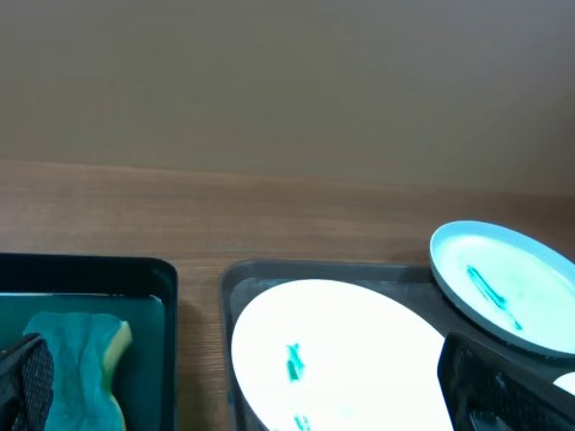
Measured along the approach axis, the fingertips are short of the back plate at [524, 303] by 25 centimetres.
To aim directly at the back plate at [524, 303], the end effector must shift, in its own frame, down.
